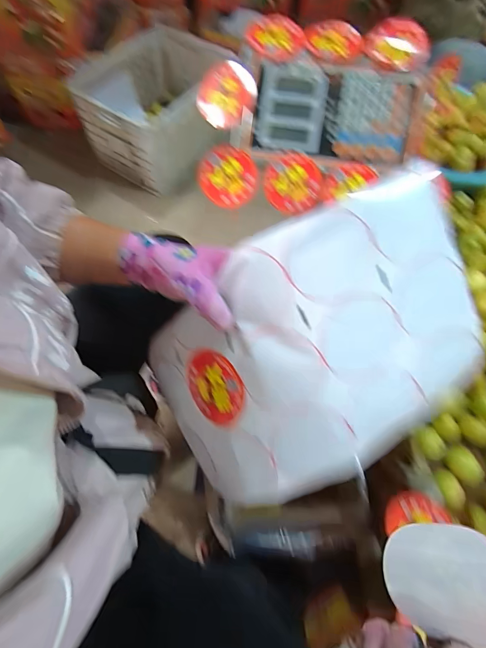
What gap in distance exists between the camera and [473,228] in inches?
21.50

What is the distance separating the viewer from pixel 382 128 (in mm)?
412

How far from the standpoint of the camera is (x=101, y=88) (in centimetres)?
117.2

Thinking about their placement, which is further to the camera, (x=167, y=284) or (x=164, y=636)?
(x=164, y=636)

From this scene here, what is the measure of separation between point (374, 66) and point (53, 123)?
1309 mm

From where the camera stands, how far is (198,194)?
43.27 inches

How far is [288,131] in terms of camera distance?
418 mm

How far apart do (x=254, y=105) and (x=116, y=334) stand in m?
0.356

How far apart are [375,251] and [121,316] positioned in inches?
13.41

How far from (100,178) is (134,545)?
1.204 meters

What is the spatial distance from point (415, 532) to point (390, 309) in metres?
0.169

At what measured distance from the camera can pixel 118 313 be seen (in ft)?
1.524

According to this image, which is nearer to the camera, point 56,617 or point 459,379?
point 56,617

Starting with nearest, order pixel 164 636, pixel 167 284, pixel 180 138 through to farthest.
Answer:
1. pixel 167 284
2. pixel 164 636
3. pixel 180 138

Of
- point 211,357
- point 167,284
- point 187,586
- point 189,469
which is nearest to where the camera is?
point 167,284

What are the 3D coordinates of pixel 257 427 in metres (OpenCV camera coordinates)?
(0.013, 0.096, 0.333)

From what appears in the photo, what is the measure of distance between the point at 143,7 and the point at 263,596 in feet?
5.910

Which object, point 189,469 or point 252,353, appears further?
point 189,469

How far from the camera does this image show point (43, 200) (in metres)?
0.338

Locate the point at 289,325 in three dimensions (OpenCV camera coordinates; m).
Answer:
(0.041, -0.001, 0.297)

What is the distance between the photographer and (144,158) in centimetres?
101.3

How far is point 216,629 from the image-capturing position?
383mm

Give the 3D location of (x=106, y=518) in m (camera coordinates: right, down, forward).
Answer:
(-0.093, 0.129, 0.241)
